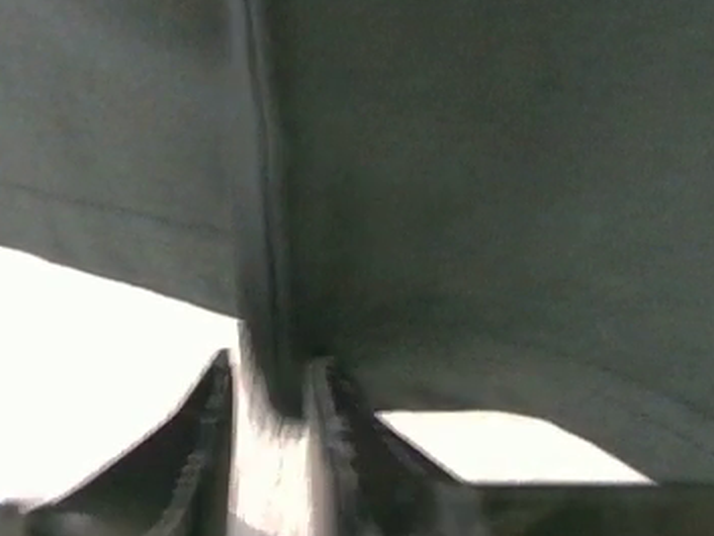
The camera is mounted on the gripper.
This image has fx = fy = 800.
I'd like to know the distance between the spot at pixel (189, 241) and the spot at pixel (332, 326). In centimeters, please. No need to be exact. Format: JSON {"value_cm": 4}
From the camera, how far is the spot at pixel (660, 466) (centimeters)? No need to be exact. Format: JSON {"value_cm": 15}
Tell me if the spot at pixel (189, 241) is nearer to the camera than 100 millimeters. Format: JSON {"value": false}
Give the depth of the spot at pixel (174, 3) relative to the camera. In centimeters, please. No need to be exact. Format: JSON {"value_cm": 14}
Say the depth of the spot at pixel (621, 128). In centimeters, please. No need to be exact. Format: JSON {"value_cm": 12}
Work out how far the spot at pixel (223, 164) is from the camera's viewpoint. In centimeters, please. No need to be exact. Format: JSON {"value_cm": 16}
